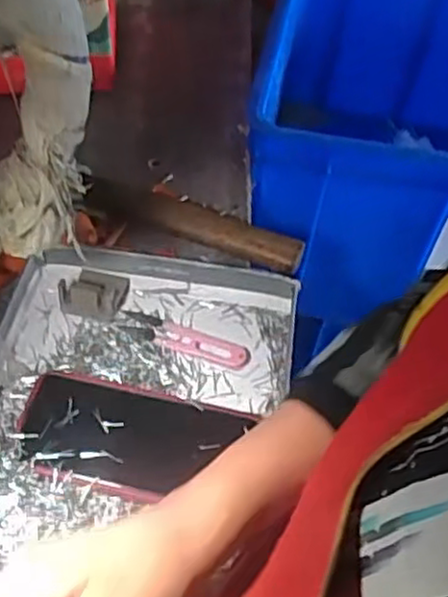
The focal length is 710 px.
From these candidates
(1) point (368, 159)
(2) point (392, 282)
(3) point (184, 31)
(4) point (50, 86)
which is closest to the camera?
(4) point (50, 86)

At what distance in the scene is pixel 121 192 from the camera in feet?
2.01

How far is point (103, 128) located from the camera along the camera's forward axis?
681mm

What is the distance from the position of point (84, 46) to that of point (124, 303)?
0.24 m

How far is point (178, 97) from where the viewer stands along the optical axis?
0.74 meters

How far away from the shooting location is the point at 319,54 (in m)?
0.98

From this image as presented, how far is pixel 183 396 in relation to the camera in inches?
19.78

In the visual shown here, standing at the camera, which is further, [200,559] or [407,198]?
[407,198]

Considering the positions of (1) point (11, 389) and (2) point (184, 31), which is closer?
(1) point (11, 389)

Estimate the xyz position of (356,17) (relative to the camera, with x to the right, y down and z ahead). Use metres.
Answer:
(0.173, -0.370, 0.971)

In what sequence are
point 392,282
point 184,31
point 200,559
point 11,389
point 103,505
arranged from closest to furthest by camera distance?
point 200,559 → point 103,505 → point 11,389 → point 392,282 → point 184,31

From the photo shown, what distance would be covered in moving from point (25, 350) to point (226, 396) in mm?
153

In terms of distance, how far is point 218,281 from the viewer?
553 millimetres

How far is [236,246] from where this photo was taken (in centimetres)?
57.8

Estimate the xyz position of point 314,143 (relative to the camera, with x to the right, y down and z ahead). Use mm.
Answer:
(77, -131, 618)

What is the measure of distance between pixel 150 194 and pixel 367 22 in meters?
0.53

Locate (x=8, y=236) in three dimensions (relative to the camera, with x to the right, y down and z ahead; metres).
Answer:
(-0.121, -0.035, 0.392)

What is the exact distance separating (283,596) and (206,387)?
0.24 meters

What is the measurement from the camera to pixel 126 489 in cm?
43.8

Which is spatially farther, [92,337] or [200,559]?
[92,337]

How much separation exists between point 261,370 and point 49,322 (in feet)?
0.54

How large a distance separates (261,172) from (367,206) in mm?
103

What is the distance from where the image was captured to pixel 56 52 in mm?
334
